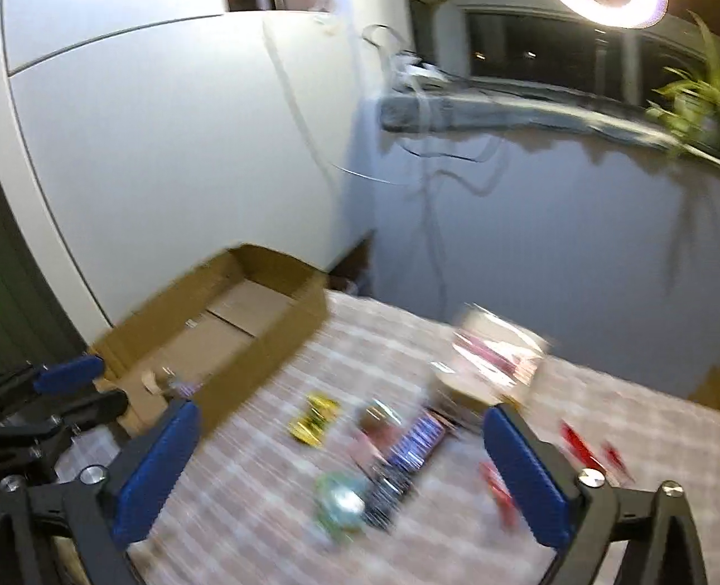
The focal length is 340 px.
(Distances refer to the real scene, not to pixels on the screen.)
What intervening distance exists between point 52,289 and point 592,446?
54.8 cm

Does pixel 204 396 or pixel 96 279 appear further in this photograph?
pixel 96 279

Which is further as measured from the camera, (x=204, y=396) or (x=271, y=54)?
(x=271, y=54)

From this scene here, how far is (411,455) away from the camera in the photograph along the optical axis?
23.6 centimetres

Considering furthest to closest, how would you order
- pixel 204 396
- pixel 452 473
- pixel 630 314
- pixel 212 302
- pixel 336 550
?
pixel 630 314
pixel 212 302
pixel 204 396
pixel 452 473
pixel 336 550

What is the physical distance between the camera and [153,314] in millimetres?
366

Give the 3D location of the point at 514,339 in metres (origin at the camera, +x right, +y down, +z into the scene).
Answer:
(0.146, 0.043, 0.299)

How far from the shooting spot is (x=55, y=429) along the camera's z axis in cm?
10.8

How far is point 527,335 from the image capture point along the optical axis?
30.3 cm

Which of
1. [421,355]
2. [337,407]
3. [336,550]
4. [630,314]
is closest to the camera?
[336,550]

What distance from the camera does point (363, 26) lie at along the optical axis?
1.910 ft

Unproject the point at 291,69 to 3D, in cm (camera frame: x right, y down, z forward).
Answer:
(-10.7, -37.3, 47.9)

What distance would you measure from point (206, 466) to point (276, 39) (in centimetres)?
58.9

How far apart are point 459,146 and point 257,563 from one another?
0.709 metres

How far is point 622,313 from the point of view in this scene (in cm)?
58.5

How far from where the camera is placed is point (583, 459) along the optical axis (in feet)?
0.647

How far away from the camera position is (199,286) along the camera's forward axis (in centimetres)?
41.4

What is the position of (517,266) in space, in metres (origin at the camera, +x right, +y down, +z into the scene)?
(0.342, -0.058, 0.689)

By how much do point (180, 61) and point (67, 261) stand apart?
280 millimetres

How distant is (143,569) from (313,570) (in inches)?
5.71

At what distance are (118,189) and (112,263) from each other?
0.088 metres

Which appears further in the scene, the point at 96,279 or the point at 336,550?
the point at 96,279

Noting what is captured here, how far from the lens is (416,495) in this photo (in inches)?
8.87
